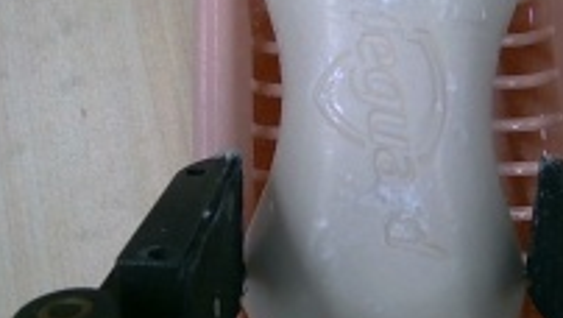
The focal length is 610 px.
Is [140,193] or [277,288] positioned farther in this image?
[140,193]

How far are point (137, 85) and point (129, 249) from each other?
9.2cm

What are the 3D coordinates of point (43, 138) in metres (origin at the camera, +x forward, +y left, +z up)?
(0.155, 0.059, 0.005)

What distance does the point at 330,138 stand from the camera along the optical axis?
0.351 ft

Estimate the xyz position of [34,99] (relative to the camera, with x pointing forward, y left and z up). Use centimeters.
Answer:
(15.7, 6.2, 1.5)

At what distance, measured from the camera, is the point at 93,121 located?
155 mm

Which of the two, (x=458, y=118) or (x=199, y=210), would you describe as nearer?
(x=199, y=210)

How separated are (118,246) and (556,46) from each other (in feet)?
0.363

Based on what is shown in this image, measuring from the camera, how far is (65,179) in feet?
0.503

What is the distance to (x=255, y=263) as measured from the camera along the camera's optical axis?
94 millimetres

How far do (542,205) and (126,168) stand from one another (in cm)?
10.0

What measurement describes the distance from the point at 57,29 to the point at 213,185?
0.097 m

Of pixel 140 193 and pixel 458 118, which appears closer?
pixel 458 118

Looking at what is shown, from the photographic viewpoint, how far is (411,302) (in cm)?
10.3

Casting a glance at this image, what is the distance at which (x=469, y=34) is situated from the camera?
106mm

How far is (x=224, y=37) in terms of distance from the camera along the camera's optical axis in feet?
0.389

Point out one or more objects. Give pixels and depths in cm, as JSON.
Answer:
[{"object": "soap dish", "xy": [218, 32], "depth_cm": 11.9}, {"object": "soap bar", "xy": [394, 115], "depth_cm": 10.6}]

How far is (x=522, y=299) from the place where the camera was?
0.091 meters
